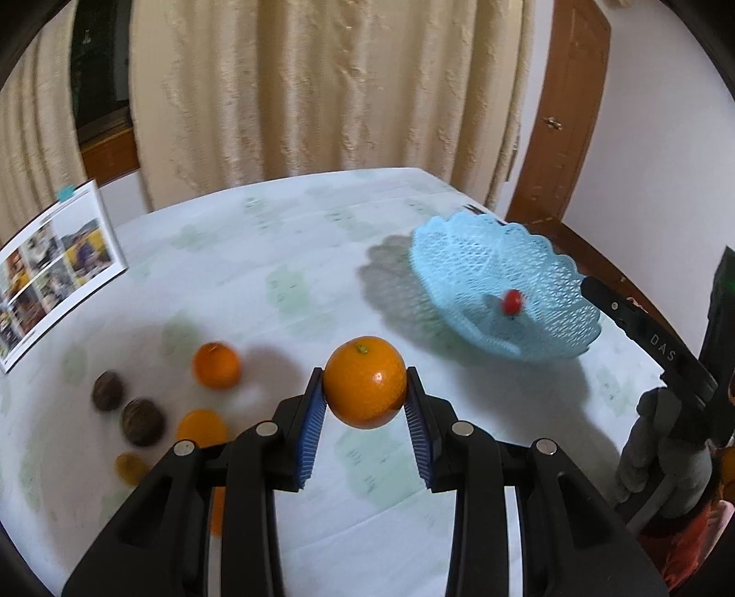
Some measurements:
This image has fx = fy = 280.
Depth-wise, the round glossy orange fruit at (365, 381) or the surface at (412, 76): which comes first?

round glossy orange fruit at (365, 381)

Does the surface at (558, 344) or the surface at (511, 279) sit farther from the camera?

surface at (511, 279)

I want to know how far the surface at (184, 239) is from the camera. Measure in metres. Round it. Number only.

0.34

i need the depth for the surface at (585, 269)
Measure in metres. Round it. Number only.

1.85

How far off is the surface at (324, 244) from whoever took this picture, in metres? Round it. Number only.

0.34

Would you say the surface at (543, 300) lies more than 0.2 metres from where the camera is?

yes

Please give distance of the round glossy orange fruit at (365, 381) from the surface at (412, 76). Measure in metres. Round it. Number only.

0.83

